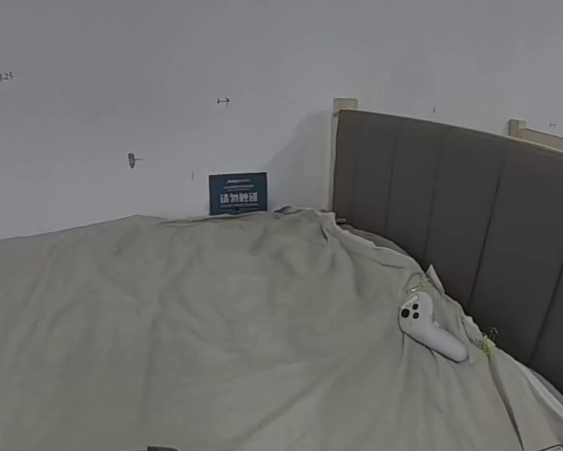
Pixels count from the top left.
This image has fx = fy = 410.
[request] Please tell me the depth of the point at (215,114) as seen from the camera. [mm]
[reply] 1147 mm
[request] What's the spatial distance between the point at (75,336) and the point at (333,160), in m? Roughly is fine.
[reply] 0.91 m
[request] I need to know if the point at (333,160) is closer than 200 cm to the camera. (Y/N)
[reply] Y
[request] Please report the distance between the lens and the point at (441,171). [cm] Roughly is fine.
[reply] 74 cm
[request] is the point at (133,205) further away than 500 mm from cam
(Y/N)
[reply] Y
